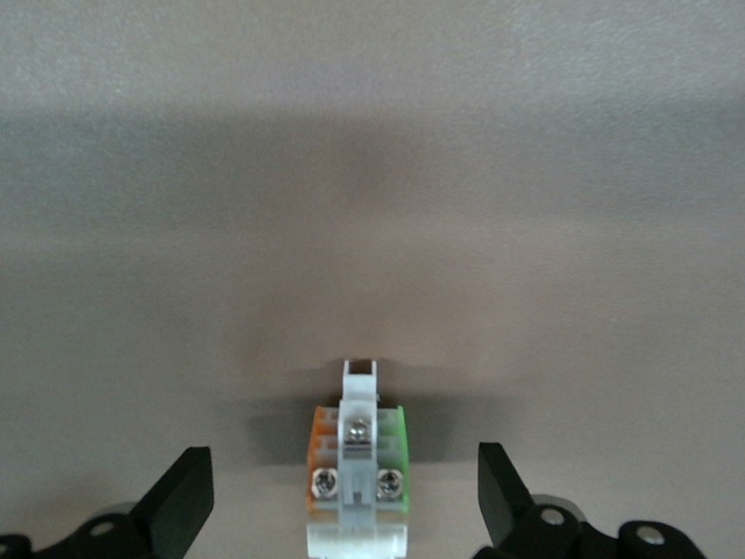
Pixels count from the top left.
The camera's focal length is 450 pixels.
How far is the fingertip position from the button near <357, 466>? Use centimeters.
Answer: About 4.4 centimeters from the button near <357, 466>.
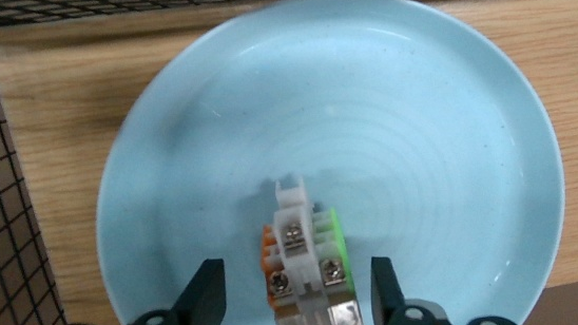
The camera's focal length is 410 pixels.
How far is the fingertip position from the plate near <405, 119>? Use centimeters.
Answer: About 7.8 centimeters from the plate near <405, 119>.
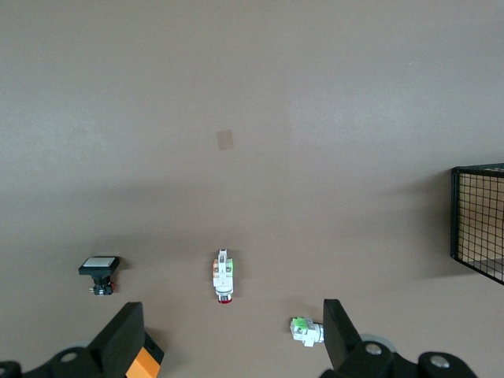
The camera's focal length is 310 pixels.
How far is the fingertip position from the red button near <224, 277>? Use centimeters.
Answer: About 31.9 centimeters from the red button near <224, 277>.
